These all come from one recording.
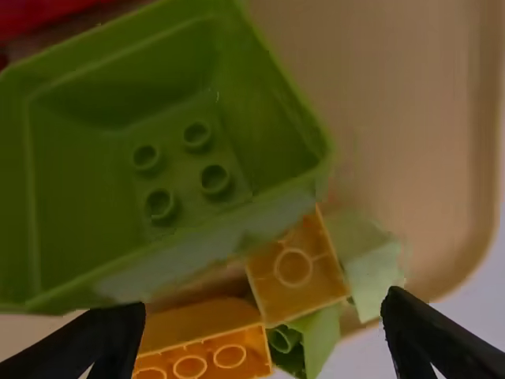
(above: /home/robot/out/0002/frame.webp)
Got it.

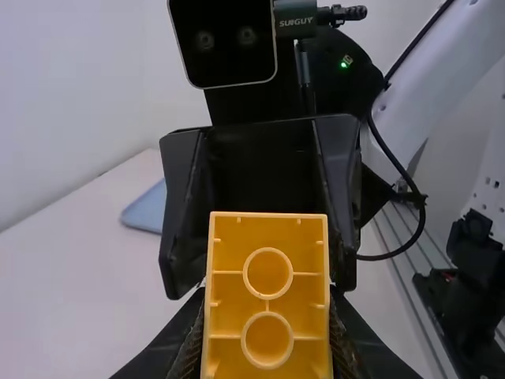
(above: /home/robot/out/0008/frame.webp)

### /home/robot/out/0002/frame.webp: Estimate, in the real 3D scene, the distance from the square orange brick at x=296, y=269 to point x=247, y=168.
The straight-line distance between the square orange brick at x=296, y=269 and point x=247, y=168 is 4.3 centimetres.

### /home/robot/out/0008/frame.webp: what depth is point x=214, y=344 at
The depth of point x=214, y=344 is 7.5 centimetres.

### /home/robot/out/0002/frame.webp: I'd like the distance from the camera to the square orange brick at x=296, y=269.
The depth at the square orange brick at x=296, y=269 is 10.8 centimetres.

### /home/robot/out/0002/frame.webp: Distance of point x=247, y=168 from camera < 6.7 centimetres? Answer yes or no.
no

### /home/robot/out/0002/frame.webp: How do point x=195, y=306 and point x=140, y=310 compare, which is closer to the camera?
Comparing point x=195, y=306 with point x=140, y=310, the nearer to the camera is point x=140, y=310.

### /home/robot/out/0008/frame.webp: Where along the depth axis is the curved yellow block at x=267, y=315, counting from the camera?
Relative to the camera, the curved yellow block at x=267, y=315 sits at a depth of 7.6 centimetres.

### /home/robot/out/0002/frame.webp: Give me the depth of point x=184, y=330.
Seen from the camera, point x=184, y=330 lies at a depth of 11.8 centimetres.

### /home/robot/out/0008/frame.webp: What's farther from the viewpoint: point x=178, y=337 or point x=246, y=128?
Checking point x=178, y=337 against point x=246, y=128, the farther from the camera turns out to be point x=246, y=128.

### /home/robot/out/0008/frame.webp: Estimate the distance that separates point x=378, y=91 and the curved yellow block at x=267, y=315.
The distance from point x=378, y=91 to the curved yellow block at x=267, y=315 is 21.8 centimetres.

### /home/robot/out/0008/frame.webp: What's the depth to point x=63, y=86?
The depth of point x=63, y=86 is 59.7 centimetres.

